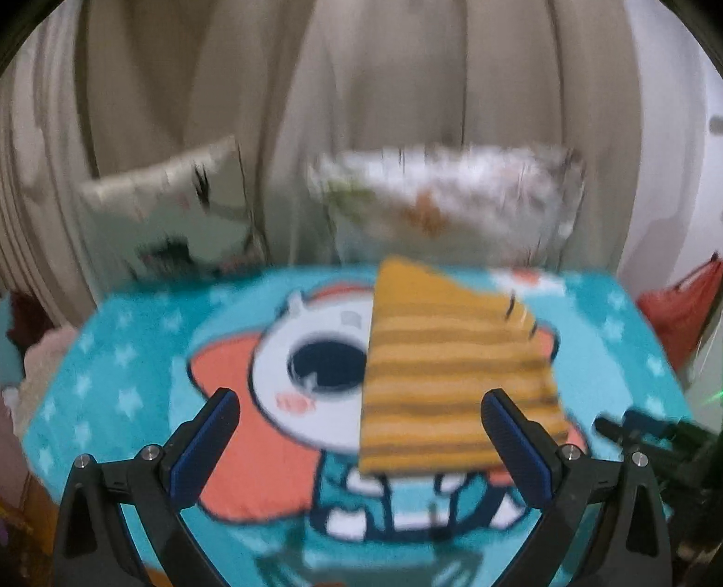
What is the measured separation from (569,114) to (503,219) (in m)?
0.254

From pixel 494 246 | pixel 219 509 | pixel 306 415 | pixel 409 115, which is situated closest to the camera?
pixel 219 509

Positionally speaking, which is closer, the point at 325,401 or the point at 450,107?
the point at 325,401

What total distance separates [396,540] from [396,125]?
53.3 centimetres

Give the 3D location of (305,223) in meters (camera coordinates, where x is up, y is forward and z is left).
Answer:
(0.131, 0.514, 0.104)

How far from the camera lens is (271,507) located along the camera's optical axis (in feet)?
0.669

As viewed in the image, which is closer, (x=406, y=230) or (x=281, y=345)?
(x=281, y=345)

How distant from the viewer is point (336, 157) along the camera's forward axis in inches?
16.59

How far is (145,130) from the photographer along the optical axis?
0.349 metres

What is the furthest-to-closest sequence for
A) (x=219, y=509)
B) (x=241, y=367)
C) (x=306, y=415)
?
(x=241, y=367)
(x=306, y=415)
(x=219, y=509)

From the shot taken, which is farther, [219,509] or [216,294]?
[216,294]

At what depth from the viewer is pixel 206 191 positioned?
35.7cm

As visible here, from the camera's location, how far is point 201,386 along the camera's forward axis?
319mm

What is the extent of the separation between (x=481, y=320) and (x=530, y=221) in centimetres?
23.6

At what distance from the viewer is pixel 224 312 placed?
1.424 feet

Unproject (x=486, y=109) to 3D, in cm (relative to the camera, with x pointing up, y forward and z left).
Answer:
(30.8, 37.0, -20.6)

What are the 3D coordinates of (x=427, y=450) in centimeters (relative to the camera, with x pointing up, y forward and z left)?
(-14.0, 22.3, -6.0)

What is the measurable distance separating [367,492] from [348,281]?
338 millimetres

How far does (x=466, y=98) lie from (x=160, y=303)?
665 millimetres

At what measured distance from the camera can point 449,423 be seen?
239 mm

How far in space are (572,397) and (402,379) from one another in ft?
0.762

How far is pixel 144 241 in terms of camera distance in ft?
1.307

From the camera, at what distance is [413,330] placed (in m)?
0.317
